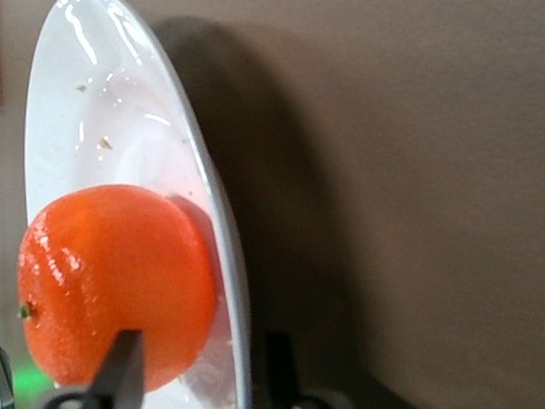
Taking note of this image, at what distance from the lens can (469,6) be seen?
4.23 inches

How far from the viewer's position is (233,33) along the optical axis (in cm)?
17.6

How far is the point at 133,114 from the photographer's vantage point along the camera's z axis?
22.1 cm

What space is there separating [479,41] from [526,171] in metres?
0.03

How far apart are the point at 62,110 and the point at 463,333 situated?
0.20 metres

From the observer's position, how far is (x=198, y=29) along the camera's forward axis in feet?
0.63

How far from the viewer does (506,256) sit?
110mm

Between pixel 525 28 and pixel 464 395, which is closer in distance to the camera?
pixel 525 28

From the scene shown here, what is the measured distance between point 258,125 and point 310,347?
68 millimetres

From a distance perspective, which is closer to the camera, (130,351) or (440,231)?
(440,231)

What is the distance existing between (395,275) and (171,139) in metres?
0.10

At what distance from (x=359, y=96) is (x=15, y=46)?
0.40m

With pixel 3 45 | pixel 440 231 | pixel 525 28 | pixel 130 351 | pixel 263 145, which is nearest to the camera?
pixel 525 28

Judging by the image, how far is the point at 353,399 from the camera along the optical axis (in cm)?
15.6

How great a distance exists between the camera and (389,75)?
126 millimetres

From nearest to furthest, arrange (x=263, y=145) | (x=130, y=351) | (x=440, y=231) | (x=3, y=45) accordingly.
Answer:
1. (x=440, y=231)
2. (x=130, y=351)
3. (x=263, y=145)
4. (x=3, y=45)

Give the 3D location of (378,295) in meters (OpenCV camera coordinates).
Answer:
(0.026, 0.022, 0.140)

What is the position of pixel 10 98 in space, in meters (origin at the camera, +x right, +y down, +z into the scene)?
(-0.233, -0.094, 0.479)

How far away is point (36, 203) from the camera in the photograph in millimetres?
287

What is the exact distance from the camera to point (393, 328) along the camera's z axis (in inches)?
5.41

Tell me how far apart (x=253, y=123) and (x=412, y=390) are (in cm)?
8.8

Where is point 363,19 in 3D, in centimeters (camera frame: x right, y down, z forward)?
(2.1, -4.3, 13.0)

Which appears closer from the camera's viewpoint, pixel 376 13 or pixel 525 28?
pixel 525 28
